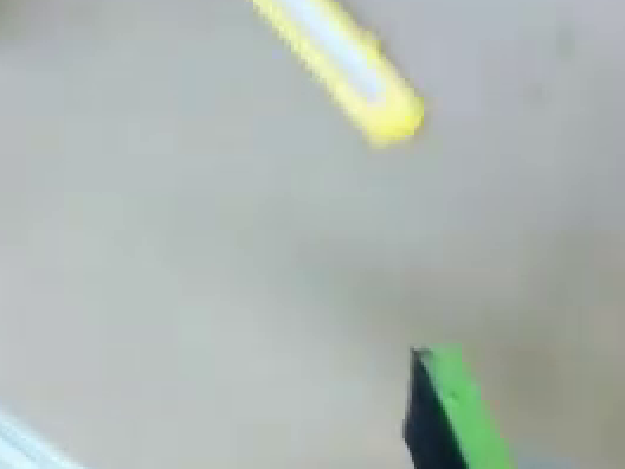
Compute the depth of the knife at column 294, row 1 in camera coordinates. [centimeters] 32.5
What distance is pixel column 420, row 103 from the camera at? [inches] 12.8
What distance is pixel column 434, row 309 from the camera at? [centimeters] 34.3
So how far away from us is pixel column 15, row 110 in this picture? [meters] 0.372
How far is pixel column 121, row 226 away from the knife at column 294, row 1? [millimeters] 126
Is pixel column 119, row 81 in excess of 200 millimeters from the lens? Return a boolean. true
